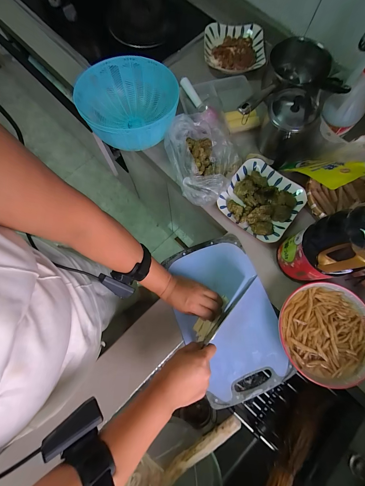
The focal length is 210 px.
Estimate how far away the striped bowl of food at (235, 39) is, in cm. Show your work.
Endpoints: (203, 48), (264, 48)
True size: about 19.6 cm
Apparent size = 264 - 203 = 61 px
Depth = focal length * true size / apparent size = 210 * 19.6 / 61 = 67.5 cm
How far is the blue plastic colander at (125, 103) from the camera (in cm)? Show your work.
Endpoints: (72, 99), (179, 99)
True size: about 27.9 cm
Apparent size = 179 - 72 = 107 px
Depth = focal length * true size / apparent size = 210 * 27.9 / 107 = 54.8 cm
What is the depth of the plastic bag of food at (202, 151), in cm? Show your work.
Endpoints: (179, 114), (215, 202)
True size: about 23.6 cm
Apparent size = sqrt((215 - 179)^2 + (202 - 114)^2) = 95 px
Depth = focal length * true size / apparent size = 210 * 23.6 / 95 = 52.2 cm
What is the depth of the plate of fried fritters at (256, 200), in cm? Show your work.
Endpoints: (232, 178), (293, 221)
True size: about 18.9 cm
Apparent size = sqrt((293 - 232)^2 + (221 - 178)^2) = 75 px
Depth = focal length * true size / apparent size = 210 * 18.9 / 75 = 52.9 cm
